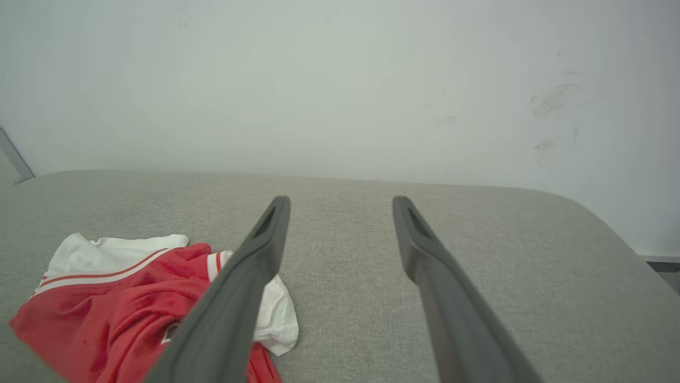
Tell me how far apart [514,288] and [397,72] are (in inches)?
16.42

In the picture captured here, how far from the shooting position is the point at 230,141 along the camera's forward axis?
62.9 centimetres

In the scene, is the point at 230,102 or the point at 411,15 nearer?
the point at 411,15

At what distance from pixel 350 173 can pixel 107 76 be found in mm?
613

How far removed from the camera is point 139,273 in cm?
23.6

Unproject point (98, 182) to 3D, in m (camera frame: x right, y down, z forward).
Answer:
(-0.458, -0.012, 0.478)

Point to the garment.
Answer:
(117, 298)

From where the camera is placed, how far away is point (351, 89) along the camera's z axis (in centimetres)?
53.4

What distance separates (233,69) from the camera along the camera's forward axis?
540mm

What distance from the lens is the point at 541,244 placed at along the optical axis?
12.58 inches

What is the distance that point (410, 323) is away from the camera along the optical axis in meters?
0.234

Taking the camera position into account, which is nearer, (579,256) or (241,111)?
(579,256)

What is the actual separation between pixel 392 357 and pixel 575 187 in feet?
2.108

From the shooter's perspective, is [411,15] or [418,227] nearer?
[418,227]

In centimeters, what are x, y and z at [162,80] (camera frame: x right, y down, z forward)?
(-39.4, -24.5, 57.0)

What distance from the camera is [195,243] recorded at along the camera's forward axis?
29.0 centimetres

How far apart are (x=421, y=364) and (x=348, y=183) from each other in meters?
0.298

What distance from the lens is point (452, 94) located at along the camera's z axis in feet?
1.695
